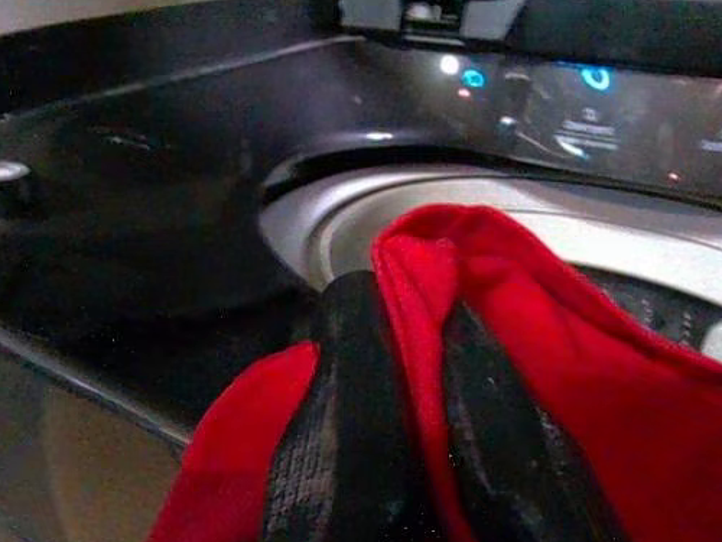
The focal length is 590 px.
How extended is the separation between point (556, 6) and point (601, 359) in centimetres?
42.4

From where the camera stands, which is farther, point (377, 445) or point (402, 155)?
point (402, 155)

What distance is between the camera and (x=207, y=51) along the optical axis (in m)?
0.423

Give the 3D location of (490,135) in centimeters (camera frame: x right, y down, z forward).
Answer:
(11.4, -12.0, 51.7)

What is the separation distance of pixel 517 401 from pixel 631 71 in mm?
462

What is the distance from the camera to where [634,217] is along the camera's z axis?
20.06 inches

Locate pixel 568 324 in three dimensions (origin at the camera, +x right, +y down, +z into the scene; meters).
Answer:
(0.039, 0.010, 0.111)

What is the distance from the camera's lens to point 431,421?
0.065m

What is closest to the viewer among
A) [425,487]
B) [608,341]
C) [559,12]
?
[425,487]

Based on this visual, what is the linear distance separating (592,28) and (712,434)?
43.0 centimetres

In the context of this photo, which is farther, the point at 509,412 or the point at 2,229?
the point at 2,229

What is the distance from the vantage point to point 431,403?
0.217ft

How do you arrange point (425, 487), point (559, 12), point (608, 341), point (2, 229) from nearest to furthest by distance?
point (425, 487) → point (608, 341) → point (2, 229) → point (559, 12)

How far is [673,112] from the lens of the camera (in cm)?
44.6

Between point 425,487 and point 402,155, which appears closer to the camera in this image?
point 425,487

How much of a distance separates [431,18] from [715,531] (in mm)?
473

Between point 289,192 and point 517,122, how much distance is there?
0.679 feet

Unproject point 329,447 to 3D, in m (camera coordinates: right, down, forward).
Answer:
(-0.003, 0.018, 0.060)

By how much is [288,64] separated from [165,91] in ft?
0.427

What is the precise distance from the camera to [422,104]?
0.527 metres

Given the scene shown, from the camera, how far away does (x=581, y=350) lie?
10.9 cm

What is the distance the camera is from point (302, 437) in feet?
0.206

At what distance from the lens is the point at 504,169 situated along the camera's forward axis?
1.760 ft
